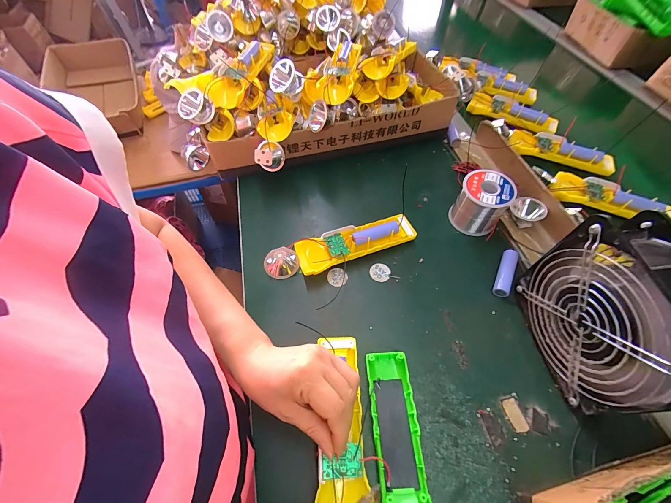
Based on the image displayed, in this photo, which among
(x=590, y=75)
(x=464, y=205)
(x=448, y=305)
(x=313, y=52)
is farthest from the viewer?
(x=590, y=75)

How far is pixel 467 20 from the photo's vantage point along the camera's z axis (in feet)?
3.720

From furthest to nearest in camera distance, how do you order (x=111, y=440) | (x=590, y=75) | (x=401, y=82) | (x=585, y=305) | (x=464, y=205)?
(x=590, y=75) > (x=401, y=82) > (x=464, y=205) > (x=585, y=305) > (x=111, y=440)

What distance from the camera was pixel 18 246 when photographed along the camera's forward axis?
145 mm

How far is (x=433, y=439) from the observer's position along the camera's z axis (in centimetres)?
28.8

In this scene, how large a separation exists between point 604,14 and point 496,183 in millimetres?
652

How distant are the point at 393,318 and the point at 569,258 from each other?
186 millimetres

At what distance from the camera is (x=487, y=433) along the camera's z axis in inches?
11.38

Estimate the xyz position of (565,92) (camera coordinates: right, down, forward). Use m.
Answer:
(0.621, -0.430, 0.795)

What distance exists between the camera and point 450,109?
0.491m

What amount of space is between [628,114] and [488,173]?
1.905 feet

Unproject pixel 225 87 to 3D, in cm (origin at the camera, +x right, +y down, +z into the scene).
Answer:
(-17.1, -25.4, 45.4)

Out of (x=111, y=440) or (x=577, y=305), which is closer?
(x=111, y=440)

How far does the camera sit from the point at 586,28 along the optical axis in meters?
0.696

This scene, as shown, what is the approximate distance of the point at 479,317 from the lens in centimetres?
35.5

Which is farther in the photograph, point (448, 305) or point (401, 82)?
point (401, 82)

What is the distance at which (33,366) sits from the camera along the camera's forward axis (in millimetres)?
120

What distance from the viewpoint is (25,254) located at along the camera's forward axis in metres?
0.147

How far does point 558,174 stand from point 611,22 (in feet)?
1.696

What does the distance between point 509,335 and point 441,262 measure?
0.116m

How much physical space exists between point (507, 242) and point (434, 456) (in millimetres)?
289

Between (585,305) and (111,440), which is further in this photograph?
(585,305)

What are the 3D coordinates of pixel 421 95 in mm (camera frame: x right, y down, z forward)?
(160, -291, 547)
